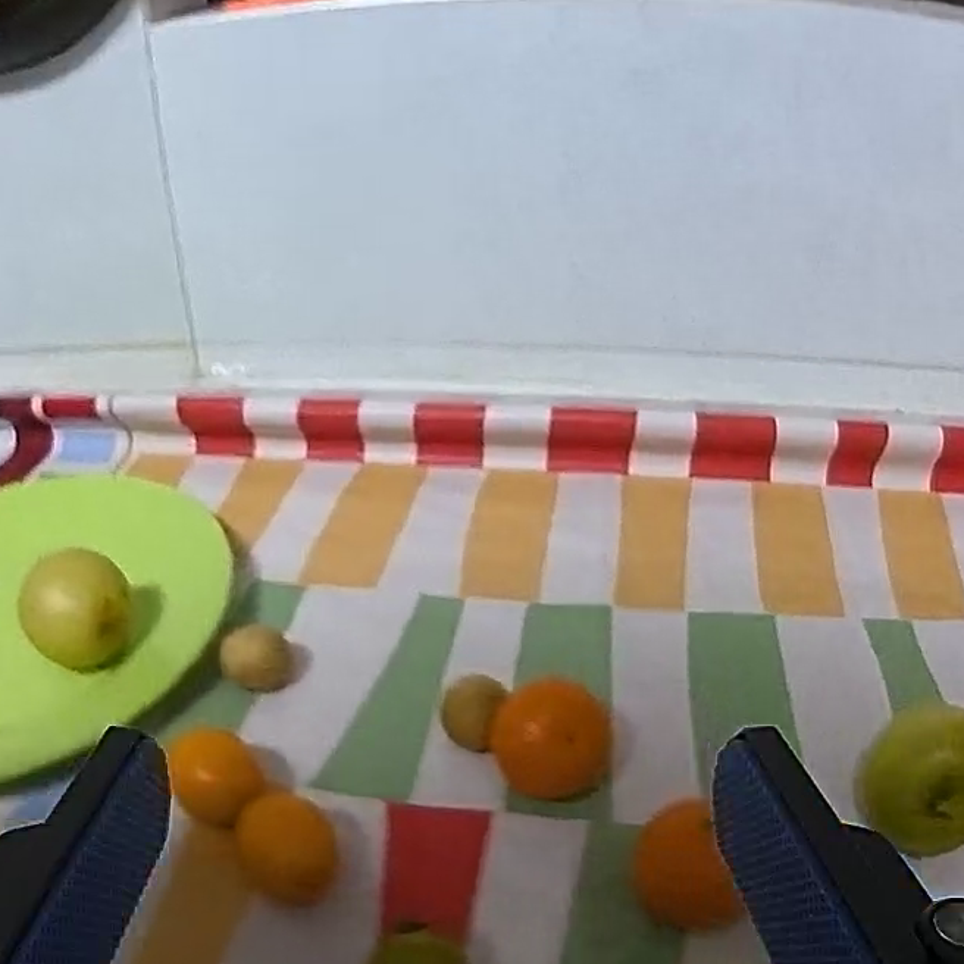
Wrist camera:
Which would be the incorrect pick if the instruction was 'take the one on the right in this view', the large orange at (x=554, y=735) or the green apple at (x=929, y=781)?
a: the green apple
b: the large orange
b

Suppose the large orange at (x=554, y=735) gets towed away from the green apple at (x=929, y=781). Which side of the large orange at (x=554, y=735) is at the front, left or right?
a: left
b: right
a

